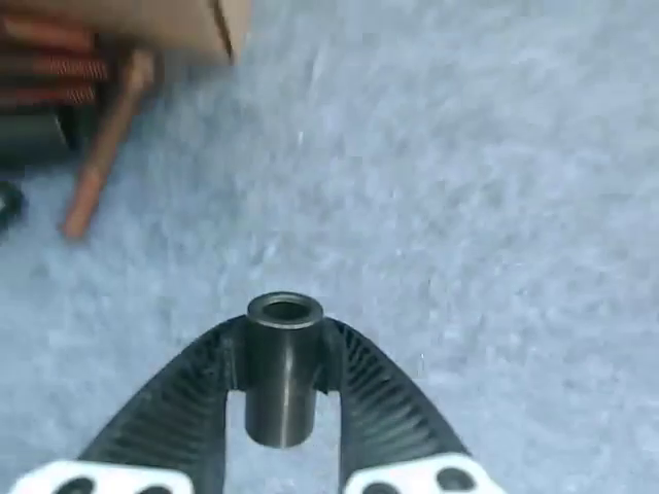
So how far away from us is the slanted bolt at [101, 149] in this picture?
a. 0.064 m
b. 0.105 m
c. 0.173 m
c.
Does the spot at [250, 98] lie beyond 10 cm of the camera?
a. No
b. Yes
b.
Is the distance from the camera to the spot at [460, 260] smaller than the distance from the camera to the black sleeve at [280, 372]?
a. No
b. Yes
a.
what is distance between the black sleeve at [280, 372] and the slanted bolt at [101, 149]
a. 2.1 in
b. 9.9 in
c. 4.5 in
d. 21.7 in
c.
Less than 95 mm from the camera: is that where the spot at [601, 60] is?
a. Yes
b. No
b.
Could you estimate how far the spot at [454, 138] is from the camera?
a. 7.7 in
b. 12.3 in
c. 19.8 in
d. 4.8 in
a.
